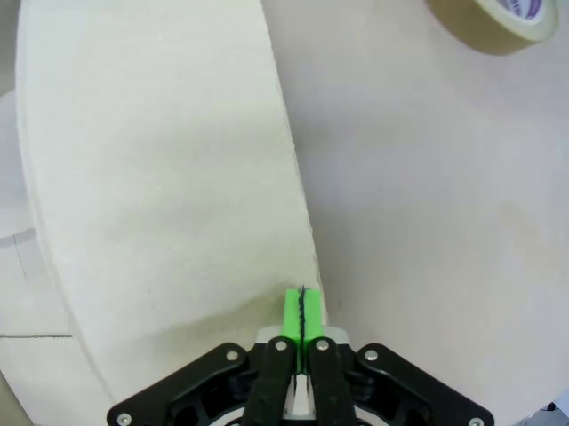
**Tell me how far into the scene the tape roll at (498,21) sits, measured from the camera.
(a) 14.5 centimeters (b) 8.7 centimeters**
(a)

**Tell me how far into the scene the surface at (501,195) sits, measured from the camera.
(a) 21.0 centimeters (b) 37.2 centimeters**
(a)

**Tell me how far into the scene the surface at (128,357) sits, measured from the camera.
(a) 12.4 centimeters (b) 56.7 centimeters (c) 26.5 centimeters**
(a)

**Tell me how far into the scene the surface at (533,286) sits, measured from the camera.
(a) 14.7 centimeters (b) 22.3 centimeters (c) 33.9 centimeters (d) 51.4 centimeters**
(b)

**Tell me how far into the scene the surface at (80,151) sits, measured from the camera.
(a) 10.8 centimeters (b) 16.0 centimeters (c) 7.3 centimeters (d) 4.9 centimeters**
(a)

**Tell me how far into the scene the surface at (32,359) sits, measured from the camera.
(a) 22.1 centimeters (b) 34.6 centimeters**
(a)

